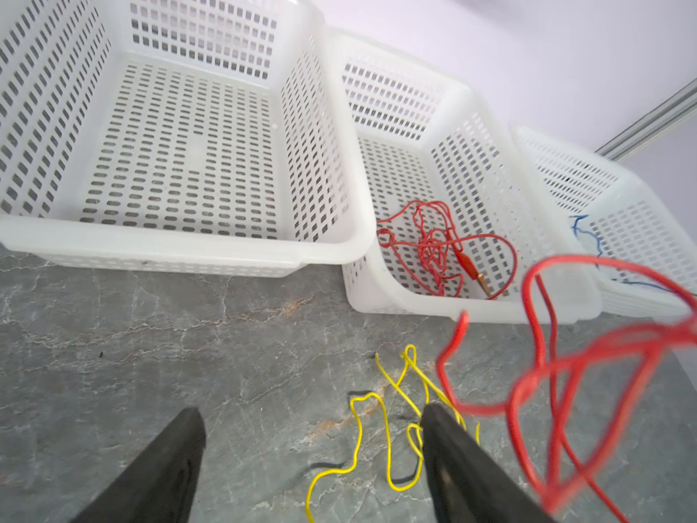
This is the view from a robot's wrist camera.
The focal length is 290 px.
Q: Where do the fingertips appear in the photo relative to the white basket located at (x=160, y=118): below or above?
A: In the photo, the fingertips are below the white basket located at (x=160, y=118).
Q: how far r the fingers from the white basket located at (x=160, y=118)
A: It's 339 mm.
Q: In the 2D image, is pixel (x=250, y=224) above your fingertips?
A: Yes.
